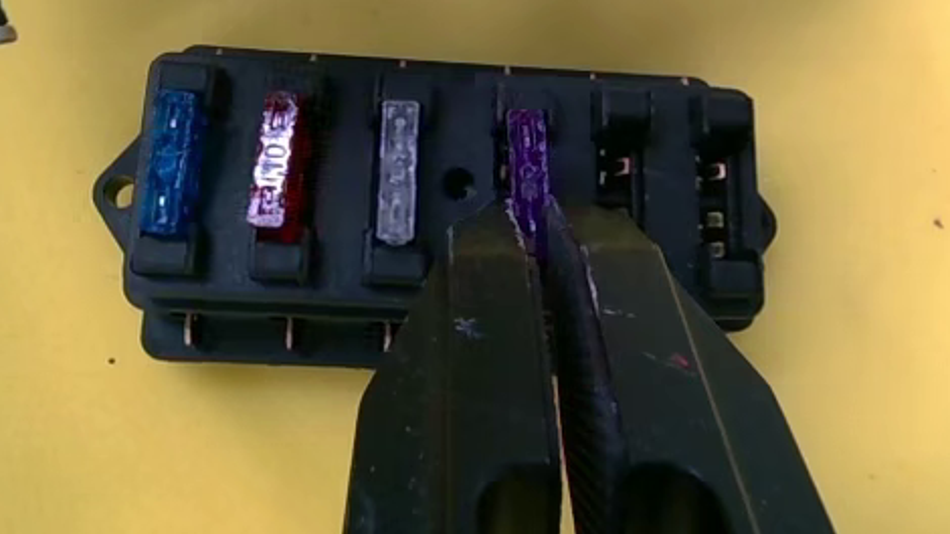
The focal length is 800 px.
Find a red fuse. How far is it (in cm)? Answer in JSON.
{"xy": [279, 189], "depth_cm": 11.0}
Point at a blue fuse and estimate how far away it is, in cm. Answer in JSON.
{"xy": [170, 189], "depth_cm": 11.0}
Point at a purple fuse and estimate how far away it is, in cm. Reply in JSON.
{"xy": [526, 126], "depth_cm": 11.5}
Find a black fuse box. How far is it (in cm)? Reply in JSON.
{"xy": [233, 290], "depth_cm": 11.1}
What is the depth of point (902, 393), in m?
0.136
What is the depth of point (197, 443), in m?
0.126
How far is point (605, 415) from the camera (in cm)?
6.2
